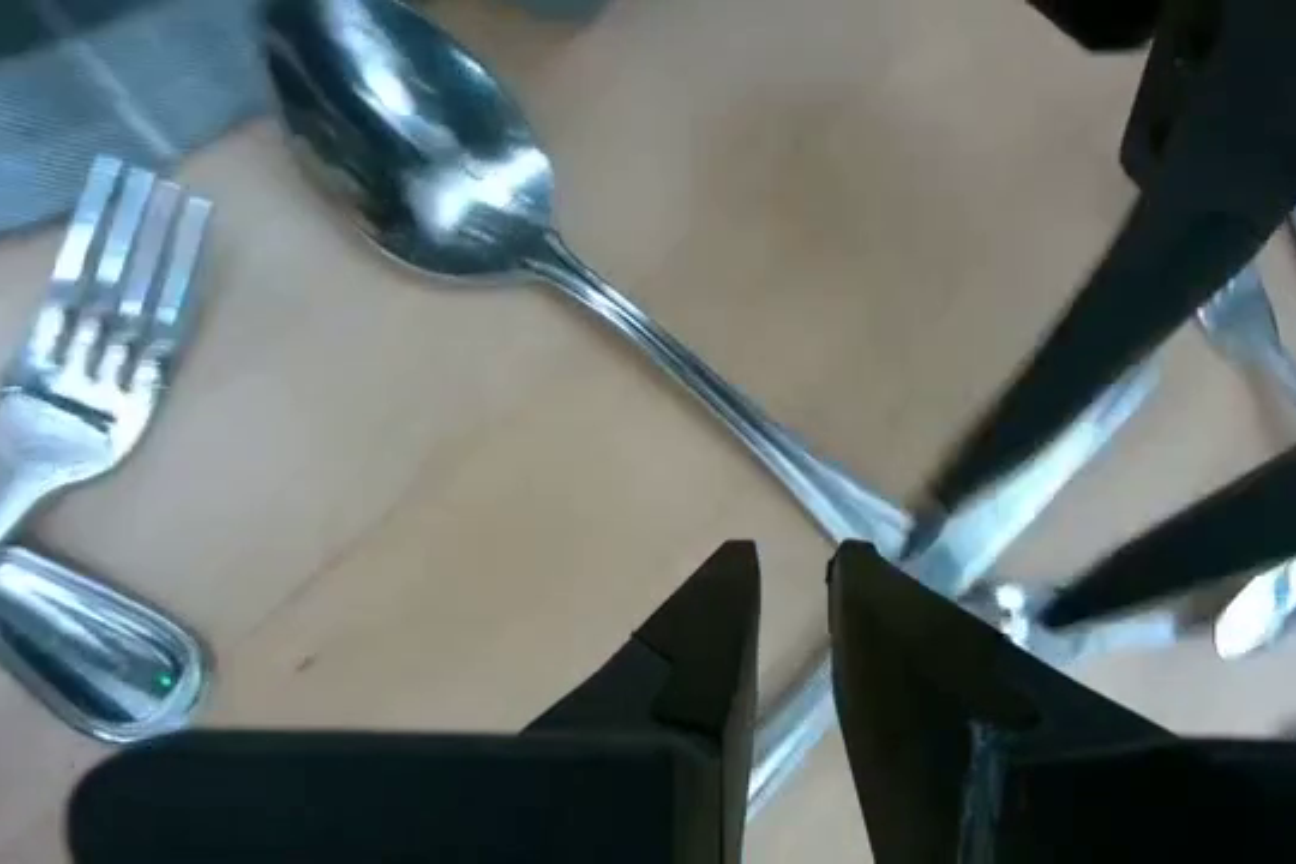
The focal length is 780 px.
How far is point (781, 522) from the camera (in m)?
0.173
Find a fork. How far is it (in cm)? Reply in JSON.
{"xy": [90, 373], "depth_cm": 12.9}
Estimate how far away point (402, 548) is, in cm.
14.6
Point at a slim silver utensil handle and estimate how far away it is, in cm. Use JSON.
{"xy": [841, 512], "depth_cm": 17.6}
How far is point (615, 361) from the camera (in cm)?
16.1
